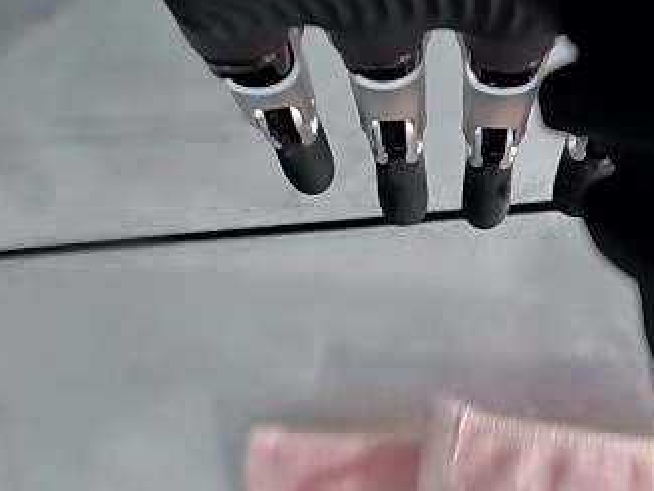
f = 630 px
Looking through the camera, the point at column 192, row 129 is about 35 cm away.
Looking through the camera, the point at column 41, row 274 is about 38 cm away.
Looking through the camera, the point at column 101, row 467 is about 38 cm away.
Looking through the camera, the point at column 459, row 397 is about 32 cm away.
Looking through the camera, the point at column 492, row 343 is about 31 cm away.
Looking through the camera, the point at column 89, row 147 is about 36 cm away.
